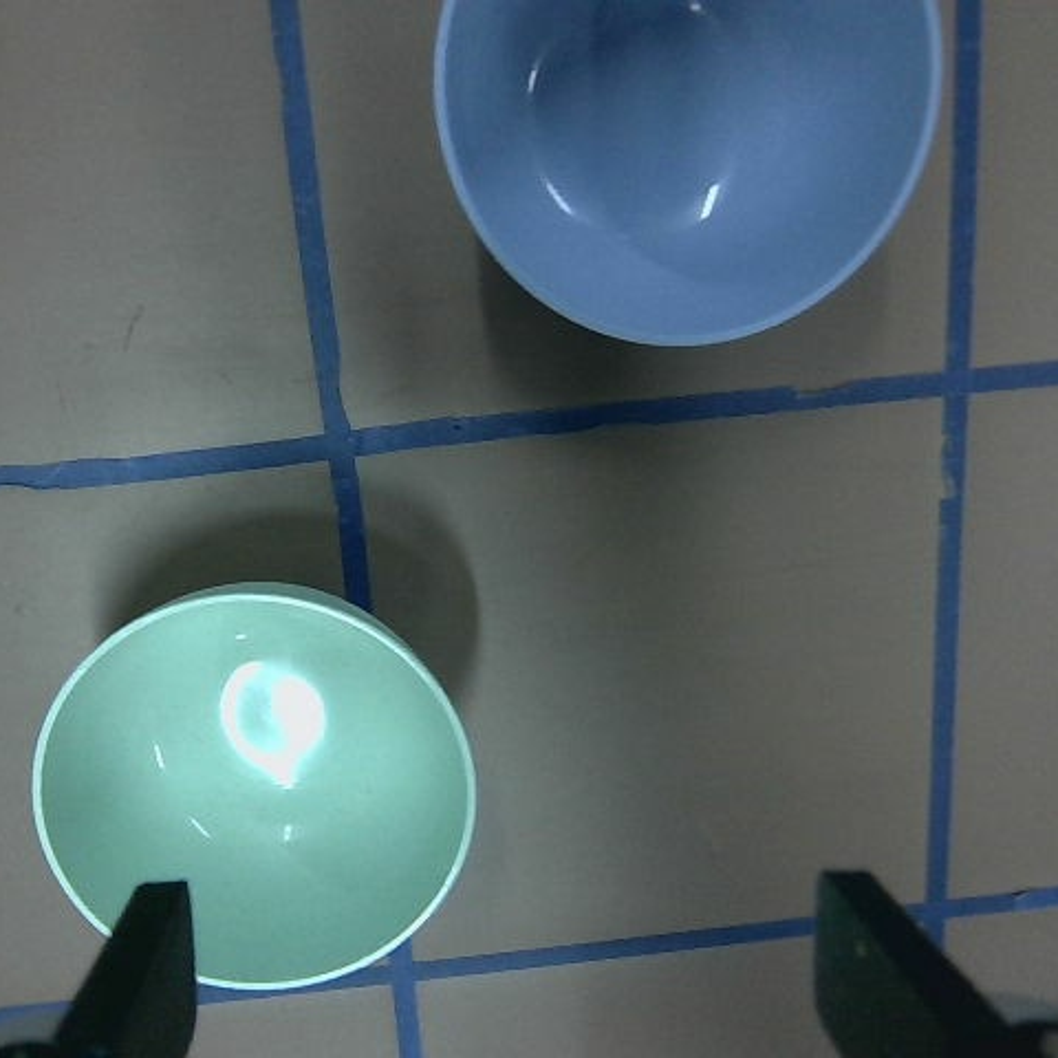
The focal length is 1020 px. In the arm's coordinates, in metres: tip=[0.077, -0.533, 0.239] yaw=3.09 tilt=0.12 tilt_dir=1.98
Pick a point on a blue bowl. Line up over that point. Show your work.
Blue bowl: pixel (679, 166)
Going straight down, the gripper lands at: (419, 542)
Gap right in the image ≈ 0.094 m
Gap up in the image ≈ 0.136 m
Image right, in the arm's axes = (cos(yaw), sin(yaw)) = (cos(3.09), sin(3.09)) = (-0.999, 0.052)
Image up, in the arm's axes = (-sin(yaw), cos(yaw)) = (-0.052, -0.999)
Move = gap right × image right + gap up × image up = 0.094 × (-0.999, 0.052) + 0.136 × (-0.052, -0.999) = (-0.101, -0.131) m
Target = tip + move = (0.077, -0.533) + (-0.101, -0.131) = (-0.024, -0.664) m
Distance to move = √((-0.101)² + (-0.131)²) = 0.165 m
Lined up to begin with (within 0.02 m)? 0.165 ≥ 0.02, so no
